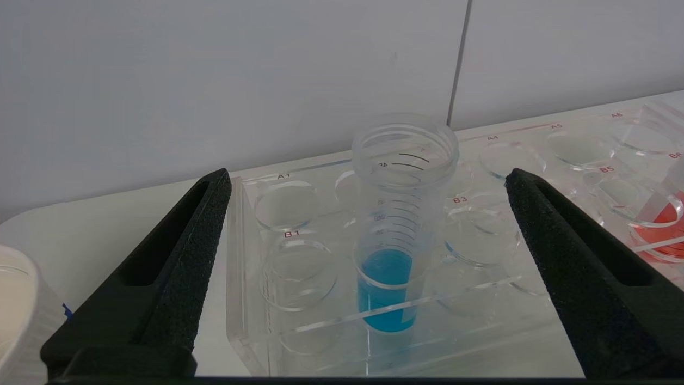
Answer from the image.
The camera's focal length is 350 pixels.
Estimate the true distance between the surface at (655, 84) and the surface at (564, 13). 16.8 cm
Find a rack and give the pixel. (299, 333)
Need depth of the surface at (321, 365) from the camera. 18.4 cm
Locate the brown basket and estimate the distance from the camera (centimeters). Brown basket not found
